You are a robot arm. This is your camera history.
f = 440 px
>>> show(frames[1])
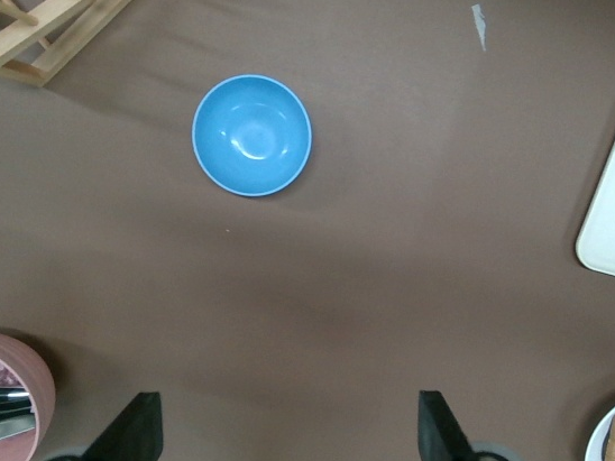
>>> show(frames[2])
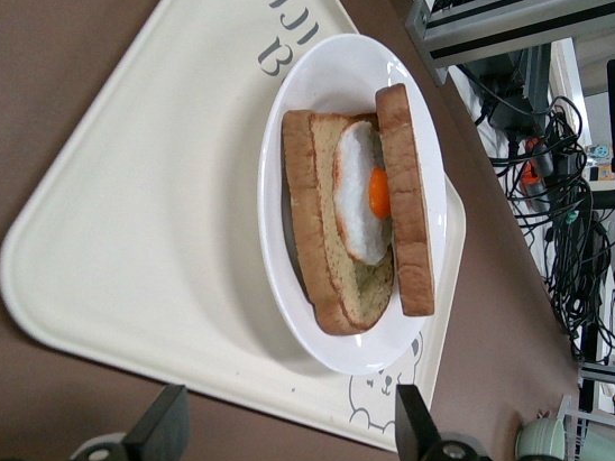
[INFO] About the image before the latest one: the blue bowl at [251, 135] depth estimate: 21.0 inches
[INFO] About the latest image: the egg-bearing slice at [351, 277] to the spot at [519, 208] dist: 21.4 inches
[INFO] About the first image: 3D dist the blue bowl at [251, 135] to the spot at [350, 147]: 4.9 inches
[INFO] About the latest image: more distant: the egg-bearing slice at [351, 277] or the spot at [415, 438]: The egg-bearing slice at [351, 277]
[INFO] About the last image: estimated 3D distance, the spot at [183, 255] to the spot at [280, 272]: 2.0 inches
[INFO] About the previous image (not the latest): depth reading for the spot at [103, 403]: 24.2 inches
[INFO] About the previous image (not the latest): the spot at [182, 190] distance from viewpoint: 22.0 inches
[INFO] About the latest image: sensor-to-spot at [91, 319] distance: 7.2 inches
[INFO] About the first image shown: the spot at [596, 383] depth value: 23.5 inches
